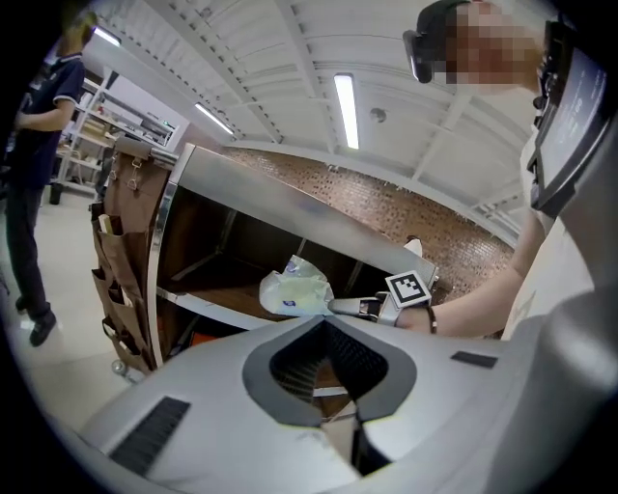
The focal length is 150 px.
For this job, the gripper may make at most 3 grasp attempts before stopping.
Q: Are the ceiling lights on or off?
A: The ceiling lights are on.
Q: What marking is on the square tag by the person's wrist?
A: A blocky black-and-white pattern
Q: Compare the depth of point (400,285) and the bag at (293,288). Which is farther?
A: Comparing how far point (400,285) and the bag at (293,288) are from the camera, the farther is the bag at (293,288).
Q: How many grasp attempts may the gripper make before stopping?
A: At most 3 attempts
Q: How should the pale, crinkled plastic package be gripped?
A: Hold it gently but securely, so the soft plastic doesn't tear or slip.
